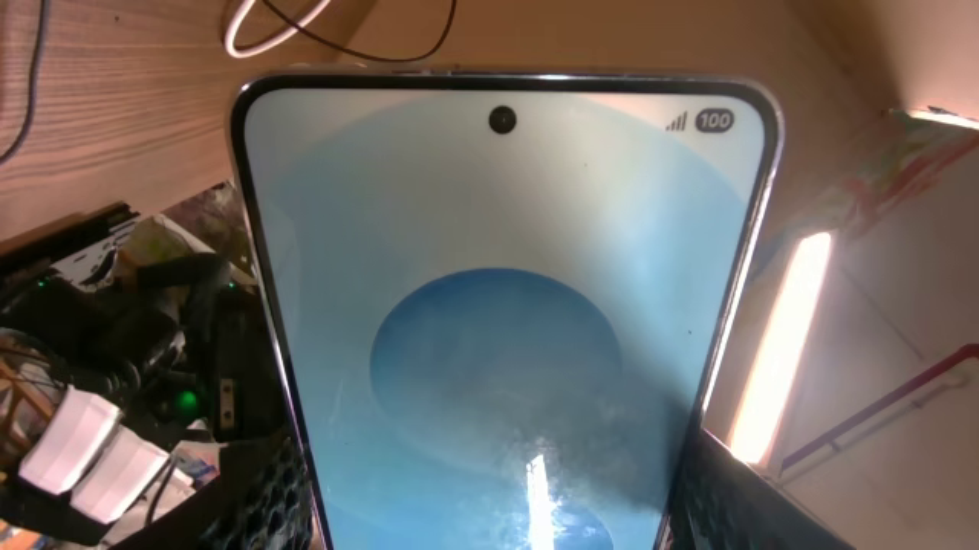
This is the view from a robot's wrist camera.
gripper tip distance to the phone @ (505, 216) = 5 cm
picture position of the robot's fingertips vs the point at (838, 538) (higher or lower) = higher
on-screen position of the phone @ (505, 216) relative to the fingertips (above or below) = above
